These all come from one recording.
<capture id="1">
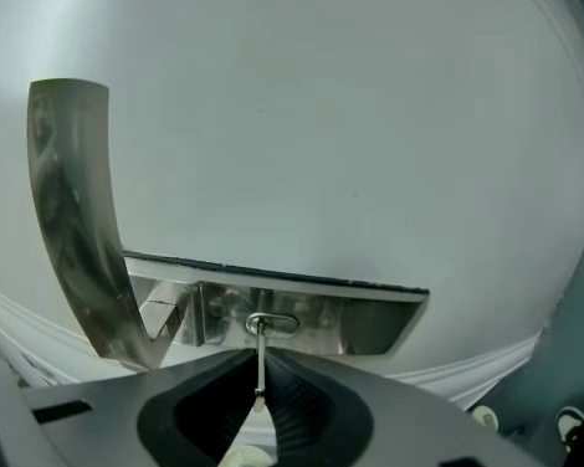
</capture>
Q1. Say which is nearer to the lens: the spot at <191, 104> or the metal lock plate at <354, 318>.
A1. the spot at <191, 104>

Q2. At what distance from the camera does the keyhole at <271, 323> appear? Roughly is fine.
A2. roughly 0.13 metres

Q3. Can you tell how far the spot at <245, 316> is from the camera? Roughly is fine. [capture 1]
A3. roughly 0.12 metres

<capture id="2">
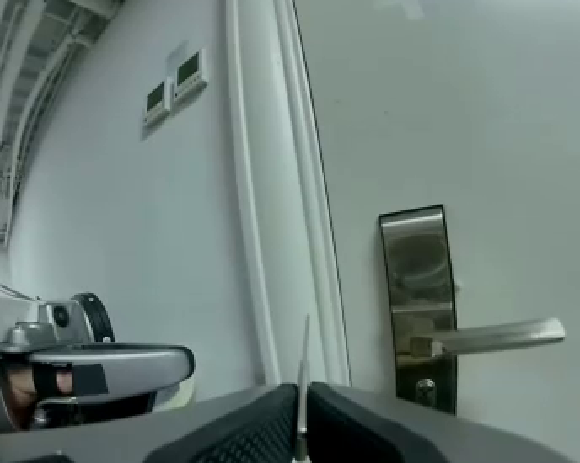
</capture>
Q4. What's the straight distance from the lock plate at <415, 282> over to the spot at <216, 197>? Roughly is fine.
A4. roughly 0.31 metres

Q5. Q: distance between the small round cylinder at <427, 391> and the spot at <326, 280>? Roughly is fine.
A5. roughly 0.18 metres

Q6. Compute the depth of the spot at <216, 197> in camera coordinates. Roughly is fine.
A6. roughly 0.40 metres

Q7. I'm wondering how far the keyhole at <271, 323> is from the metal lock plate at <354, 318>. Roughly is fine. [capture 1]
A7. roughly 0.06 metres

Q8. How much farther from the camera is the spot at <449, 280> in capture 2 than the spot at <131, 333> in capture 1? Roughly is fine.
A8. 0.16 metres

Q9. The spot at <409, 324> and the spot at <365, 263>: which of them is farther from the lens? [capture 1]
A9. the spot at <409, 324>

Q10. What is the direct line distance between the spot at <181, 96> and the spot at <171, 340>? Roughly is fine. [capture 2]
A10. roughly 0.47 metres

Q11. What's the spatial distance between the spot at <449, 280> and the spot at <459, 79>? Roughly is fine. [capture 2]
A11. roughly 0.22 metres

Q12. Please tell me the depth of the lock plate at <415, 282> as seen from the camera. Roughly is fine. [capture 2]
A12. roughly 0.24 metres

